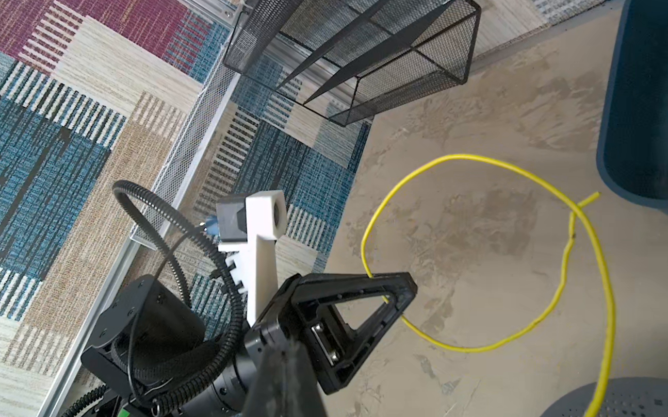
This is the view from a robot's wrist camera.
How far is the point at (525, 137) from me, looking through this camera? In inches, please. Around 19.5 inches.
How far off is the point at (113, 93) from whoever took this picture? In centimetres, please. 63.2 centimetres, roughly.
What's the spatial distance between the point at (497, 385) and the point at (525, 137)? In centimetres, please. I get 28.5 centimetres.
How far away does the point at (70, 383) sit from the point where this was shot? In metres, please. The point at (70, 383) sits about 0.589 metres away.
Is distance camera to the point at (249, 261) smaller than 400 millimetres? Yes.
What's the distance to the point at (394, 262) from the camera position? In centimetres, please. The point at (394, 262) sits about 61.1 centimetres away.
